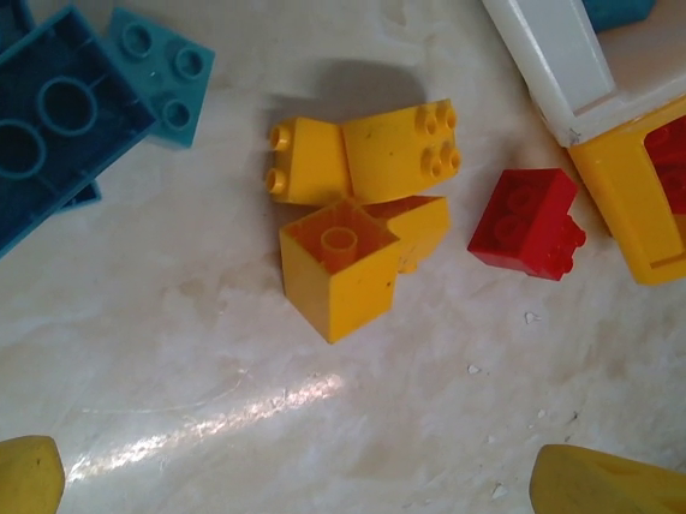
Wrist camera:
Two claims: the red lego at column 526, row 233 is to the left of the long blue brick at column 33, row 126, or the red lego at column 526, row 233 is to the right of the long blue brick at column 33, row 126, from the camera's view. Which direction appears in the false claim: left or right? Return JSON.

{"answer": "left"}

Suppose a cable pulls the long blue brick at column 33, row 126 and the red lego at column 526, row 233 toward the lens at the same speed. Does the long blue brick at column 33, row 126 arrive first? Return JSON.

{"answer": "yes"}

Drawing a vertical divider line midway between the red lego at column 526, row 233 and the long blue brick at column 33, row 126, which side of it is the red lego at column 526, row 233 on, right or left? Return JSON.

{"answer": "right"}

